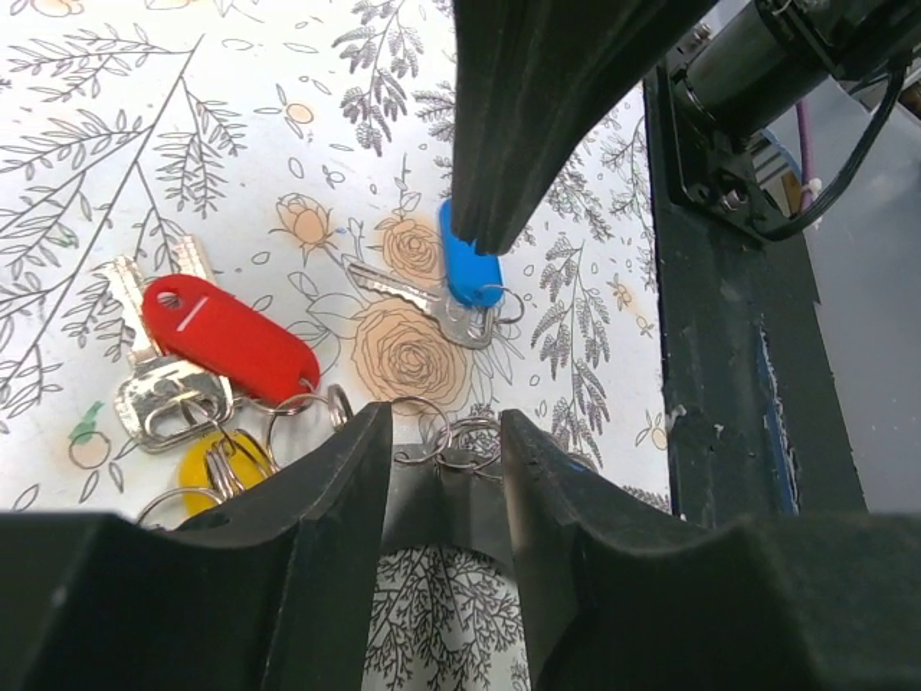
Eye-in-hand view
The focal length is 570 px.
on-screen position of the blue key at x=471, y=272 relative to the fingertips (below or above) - Above
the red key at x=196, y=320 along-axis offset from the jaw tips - 15 millimeters
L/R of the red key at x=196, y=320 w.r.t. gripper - Left
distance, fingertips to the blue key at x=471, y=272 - 67 millimeters
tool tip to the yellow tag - 62 millimeters
